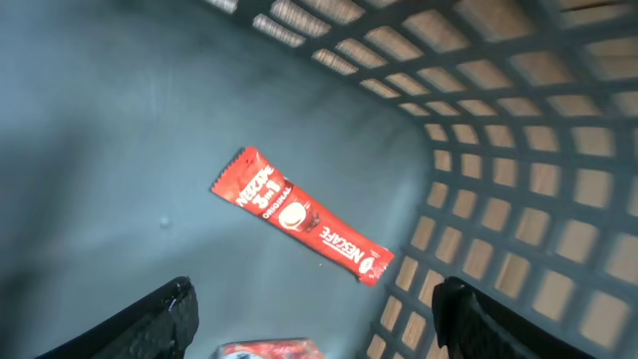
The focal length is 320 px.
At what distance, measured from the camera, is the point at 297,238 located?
0.219m

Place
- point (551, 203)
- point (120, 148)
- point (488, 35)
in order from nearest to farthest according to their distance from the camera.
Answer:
1. point (488, 35)
2. point (120, 148)
3. point (551, 203)

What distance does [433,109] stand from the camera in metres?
0.202

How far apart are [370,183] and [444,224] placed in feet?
0.205

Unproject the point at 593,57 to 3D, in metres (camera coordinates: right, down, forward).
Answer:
(0.092, -0.041, 0.107)

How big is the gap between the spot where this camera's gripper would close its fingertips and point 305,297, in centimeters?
15.5

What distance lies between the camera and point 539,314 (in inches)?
7.29

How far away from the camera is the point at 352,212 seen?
241 millimetres

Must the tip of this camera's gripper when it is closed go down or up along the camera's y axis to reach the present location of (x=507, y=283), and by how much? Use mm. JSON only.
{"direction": "down", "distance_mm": 31}

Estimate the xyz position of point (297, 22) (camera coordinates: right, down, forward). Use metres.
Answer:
(-0.010, -0.071, 0.145)

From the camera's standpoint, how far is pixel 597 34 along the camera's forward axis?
0.317 ft

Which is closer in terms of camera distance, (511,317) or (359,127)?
(511,317)

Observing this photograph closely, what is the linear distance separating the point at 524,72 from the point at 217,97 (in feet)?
0.482

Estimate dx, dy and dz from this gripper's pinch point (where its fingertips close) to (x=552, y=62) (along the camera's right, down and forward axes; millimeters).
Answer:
(86, -77, 22)

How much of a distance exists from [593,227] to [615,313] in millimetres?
43

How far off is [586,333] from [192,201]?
0.735ft

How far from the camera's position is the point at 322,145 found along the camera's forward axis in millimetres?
216

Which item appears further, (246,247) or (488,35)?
(246,247)

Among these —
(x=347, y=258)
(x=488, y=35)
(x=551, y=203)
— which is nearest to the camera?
(x=488, y=35)

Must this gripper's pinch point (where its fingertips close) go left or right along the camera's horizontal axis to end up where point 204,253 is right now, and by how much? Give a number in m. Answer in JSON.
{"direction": "left", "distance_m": 0.069}

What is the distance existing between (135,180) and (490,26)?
0.566 feet

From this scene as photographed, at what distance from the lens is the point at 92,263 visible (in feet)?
0.542

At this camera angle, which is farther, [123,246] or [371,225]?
[371,225]

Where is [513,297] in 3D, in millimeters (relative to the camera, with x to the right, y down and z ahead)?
(119, 72, 197)

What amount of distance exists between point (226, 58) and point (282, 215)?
0.096 meters

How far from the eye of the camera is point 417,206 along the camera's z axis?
0.258 metres

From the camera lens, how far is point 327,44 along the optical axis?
0.159m
